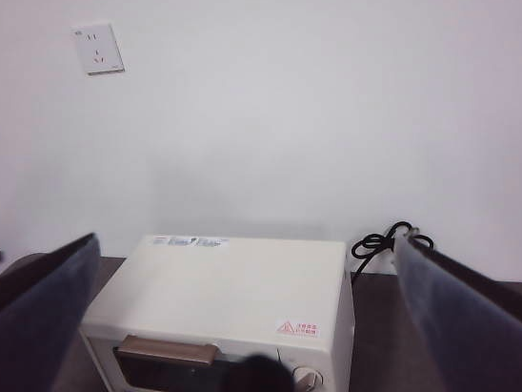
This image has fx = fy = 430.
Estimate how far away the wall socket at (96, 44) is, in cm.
75.2
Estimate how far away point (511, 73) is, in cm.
64.2
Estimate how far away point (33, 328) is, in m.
0.094
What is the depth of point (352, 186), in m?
0.796
